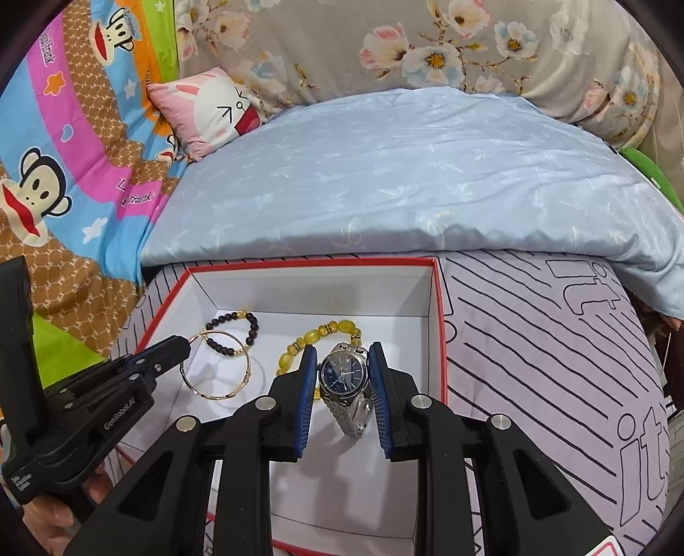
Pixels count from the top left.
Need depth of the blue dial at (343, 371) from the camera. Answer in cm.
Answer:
11.5
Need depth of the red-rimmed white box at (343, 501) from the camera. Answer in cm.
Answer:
13.2
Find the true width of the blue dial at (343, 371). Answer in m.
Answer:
0.019
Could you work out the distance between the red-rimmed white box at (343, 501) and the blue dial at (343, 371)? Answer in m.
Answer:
0.104
